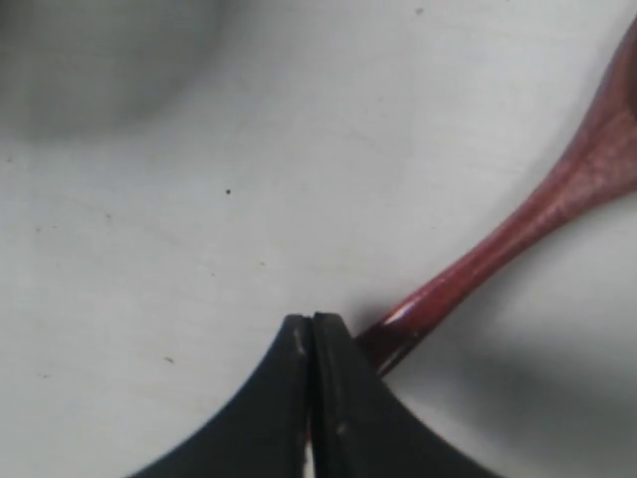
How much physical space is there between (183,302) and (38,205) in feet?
0.165

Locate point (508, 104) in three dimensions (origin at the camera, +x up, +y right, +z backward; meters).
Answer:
(0.027, 0.044, -0.115)

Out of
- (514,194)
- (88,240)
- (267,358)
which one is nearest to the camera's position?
(267,358)

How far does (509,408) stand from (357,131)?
0.084 meters

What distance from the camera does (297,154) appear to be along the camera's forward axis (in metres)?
0.126

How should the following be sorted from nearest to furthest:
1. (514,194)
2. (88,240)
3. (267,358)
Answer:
(267,358), (514,194), (88,240)

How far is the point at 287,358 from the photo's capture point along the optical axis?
93 millimetres

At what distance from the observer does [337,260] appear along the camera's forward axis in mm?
131

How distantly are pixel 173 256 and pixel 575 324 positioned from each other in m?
0.108

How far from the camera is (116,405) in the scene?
0.154m

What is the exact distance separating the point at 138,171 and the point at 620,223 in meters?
0.123

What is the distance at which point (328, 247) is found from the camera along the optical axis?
131 millimetres

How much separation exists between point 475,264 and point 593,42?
55 millimetres

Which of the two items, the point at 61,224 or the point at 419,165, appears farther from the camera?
the point at 61,224

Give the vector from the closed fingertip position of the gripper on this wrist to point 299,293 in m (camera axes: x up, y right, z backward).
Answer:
(0.011, -0.004, -0.015)

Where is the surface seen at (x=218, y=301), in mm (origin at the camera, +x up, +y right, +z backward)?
(-23, -28, -140)

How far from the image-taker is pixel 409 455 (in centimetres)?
6.4

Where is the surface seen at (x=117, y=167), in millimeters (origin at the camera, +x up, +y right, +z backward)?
(14, -55, -136)

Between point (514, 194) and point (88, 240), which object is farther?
point (88, 240)

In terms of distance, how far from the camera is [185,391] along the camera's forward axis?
0.488ft

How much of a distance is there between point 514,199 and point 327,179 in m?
0.046

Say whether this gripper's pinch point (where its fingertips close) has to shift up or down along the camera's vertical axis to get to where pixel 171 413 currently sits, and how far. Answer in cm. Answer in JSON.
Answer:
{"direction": "down", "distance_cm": 2.8}

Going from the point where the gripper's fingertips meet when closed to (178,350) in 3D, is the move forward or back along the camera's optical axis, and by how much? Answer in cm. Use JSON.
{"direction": "forward", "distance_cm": 2.6}

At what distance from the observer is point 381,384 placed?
0.085 meters

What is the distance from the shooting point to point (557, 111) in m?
0.113

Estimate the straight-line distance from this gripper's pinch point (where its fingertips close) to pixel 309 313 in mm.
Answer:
17
